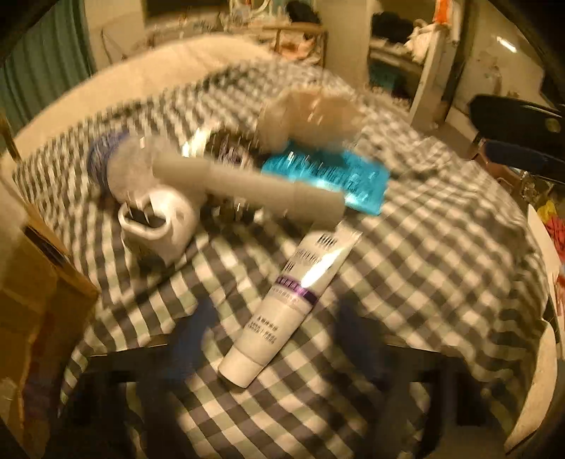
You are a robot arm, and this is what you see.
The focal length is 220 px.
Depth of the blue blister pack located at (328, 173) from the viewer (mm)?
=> Estimated at 157 mm.
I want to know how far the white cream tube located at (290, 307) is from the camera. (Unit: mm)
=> 108 mm, roughly.
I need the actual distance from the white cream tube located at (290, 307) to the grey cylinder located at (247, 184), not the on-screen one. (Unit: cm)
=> About 7.3 cm apart.
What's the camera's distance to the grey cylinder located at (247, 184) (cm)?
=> That's 12.2 cm.
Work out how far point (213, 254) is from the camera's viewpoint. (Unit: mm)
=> About 137 mm.
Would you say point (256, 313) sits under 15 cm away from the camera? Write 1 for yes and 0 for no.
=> 1
